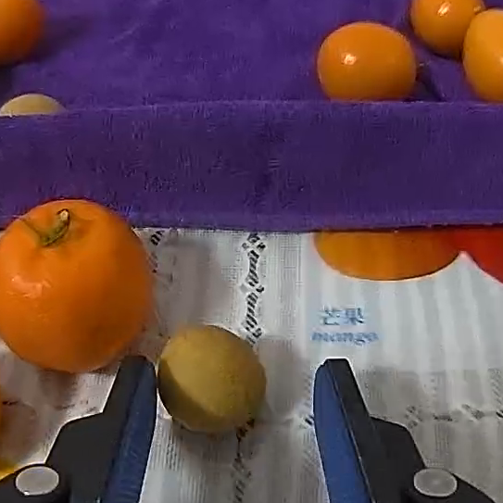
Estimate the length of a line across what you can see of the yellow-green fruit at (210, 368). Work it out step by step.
True size: about 2.4 cm
Opposite edges: (204, 325), (219, 433)
Apparent size = sqrt((219 - 204)^2 + (433 - 325)^2) = 109 px
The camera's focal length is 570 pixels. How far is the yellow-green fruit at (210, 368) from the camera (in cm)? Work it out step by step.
Depth = focal length * true size / apparent size = 570 * 2.4 / 109 = 12.6 cm
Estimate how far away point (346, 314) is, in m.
0.149
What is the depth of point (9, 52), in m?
0.229
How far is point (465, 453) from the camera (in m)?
0.119
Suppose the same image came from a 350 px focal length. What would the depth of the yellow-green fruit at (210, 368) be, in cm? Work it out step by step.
Depth = focal length * true size / apparent size = 350 * 2.4 / 109 = 7.7 cm
